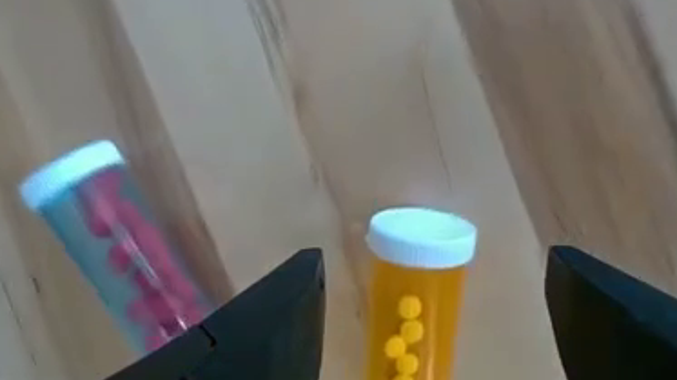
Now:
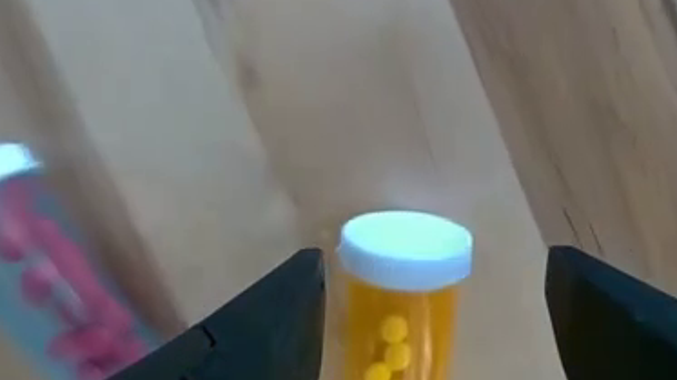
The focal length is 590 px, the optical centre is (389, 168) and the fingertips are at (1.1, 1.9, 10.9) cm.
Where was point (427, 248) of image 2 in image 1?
[439, 235]
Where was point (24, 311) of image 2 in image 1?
[110, 280]
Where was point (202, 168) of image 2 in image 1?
[258, 167]
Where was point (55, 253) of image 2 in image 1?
[136, 232]
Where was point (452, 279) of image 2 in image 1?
[461, 261]
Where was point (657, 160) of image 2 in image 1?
[633, 178]
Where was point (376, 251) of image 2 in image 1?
[398, 238]
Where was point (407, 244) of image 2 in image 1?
[423, 231]
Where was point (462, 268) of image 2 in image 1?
[469, 253]
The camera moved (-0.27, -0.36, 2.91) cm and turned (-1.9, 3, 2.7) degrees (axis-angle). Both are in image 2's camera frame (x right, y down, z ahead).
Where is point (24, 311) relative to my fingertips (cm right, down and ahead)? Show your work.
Same point in image 1: (110, 280)
Lens distortion: small
Without the rotation = (110, 280) rotated by (1.9, -3, -2.7) degrees = (78, 277)
Parallax in x = 78 - 24 = 54 px
Pixels from centre = 78 - 389 = -311 px
Depth = (focal length · move right - pixels from centre · move ahead) / parallax = (590 · (-0.27) - (-311) · 2.91) / 54 = (-159.3 - (-905.01)) / 54 = 745.71 / 54 = 13.8 cm
Right of the camera ≈ -8.7 cm
Down from the camera ≈ 3.4 cm
From the fingertips = (right, down, depth) - fingertips = (-8.7, 3.4, 13.8) - (1.1, 1.9, 10.9) = (-9.8, 1.5, 2.9) cm
If I closed now, would that point be between the fingertips? no
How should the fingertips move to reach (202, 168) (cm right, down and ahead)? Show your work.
Same point in image 1: (258, 167)
Lens distortion: small
Without the rotation = (258, 167) rotated by (1.9, -3, -2.7) degrees = (225, 154)
Parallax in x = 225 - 202 = 23 px
Pixels from centre = 225 - 389 = -164 px
Depth = (focal length · move right - pixels from centre · move ahead) / parallax = (590 · (-0.27) - (-164) · 2.91) / 23 = (-159.3 - (-477.24)) / 23 = 317.94 / 23 = 13.8 cm
Right of the camera = (x - centre x) · depth / focal length = (202 - 389) · 13.8 / 590 = -4.4 cm
Down from the camera = (y - centre y) · depth / focal length = (168 - 168) · 13.8 / 590 = 0.0 cm
From the fingertips = (right, down, depth) - fingertips = (-4.4, 0.0, 13.8) - (1.1, 1.9, 10.9) = (-5.5, -1.9, 2.9) cm
If I closed now, would that point be between the fingertips? no
